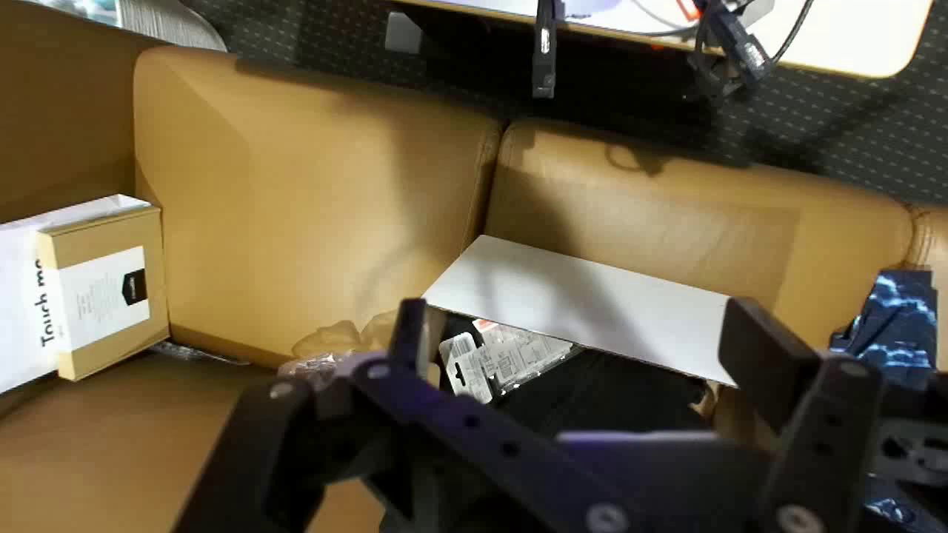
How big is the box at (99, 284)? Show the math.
Actual span ≈ 23.2 cm
Edges: (95, 219), (106, 366)
Span in pixels = √((106 − 95)² + (366 − 219)²) = 147 px
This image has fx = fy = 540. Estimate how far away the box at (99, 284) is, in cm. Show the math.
Depth = focal length × actual span / span in pixels = 540 × 23.2 / 147 = 85.2 cm
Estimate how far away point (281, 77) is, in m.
0.830
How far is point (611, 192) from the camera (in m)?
0.766
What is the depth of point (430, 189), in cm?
81.1
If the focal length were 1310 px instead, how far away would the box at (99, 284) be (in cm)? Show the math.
Depth = focal length × actual span / span in pixels = 1310 × 23.2 / 147 = 206.7 cm
